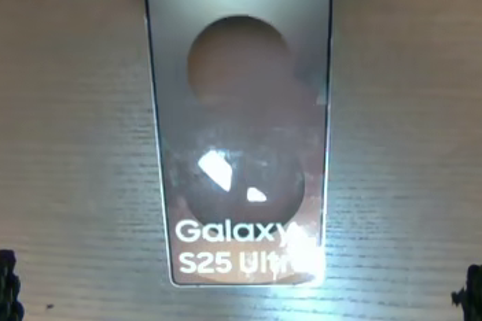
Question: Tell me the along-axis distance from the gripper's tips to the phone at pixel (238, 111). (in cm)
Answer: It's 11.2 cm.

